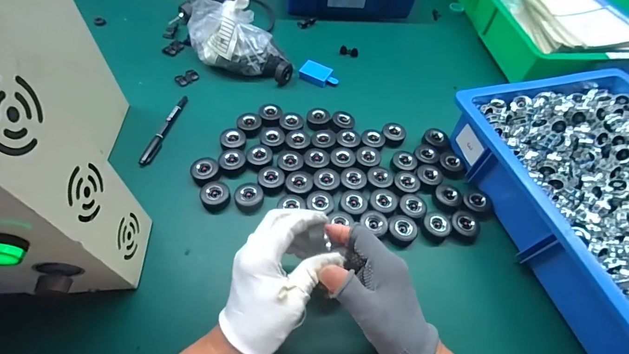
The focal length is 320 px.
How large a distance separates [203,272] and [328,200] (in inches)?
6.96

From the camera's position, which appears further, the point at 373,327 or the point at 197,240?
the point at 197,240

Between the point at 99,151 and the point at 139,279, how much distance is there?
159 mm

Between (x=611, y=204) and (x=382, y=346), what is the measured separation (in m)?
0.359

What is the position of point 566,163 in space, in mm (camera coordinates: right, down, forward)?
(344, -19, 438)

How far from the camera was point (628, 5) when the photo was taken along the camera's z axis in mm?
676

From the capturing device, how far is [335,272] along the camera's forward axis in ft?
0.915

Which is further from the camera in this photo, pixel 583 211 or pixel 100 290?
pixel 583 211

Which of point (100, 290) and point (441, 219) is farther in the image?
point (441, 219)

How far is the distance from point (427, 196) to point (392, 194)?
0.065m

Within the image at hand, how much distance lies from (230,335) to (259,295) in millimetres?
40

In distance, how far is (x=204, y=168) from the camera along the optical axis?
17.26 inches

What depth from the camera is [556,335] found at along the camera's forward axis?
37.6 centimetres

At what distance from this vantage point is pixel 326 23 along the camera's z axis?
680 mm

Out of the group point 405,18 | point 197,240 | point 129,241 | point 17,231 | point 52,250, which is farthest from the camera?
point 405,18

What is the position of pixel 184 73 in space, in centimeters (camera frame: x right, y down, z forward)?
(-22.6, -18.0, 55.6)

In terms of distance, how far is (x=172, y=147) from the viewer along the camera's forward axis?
47.2 centimetres

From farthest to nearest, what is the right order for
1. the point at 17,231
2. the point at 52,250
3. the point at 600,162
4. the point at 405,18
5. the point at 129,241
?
the point at 405,18 > the point at 600,162 > the point at 129,241 > the point at 52,250 > the point at 17,231

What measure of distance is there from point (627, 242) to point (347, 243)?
33.7 centimetres

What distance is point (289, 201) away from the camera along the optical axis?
16.57 inches

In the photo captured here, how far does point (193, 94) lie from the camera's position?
0.533 metres

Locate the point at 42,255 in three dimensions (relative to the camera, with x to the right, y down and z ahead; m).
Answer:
(-0.242, 0.070, 0.286)

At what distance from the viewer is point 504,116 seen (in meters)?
0.455
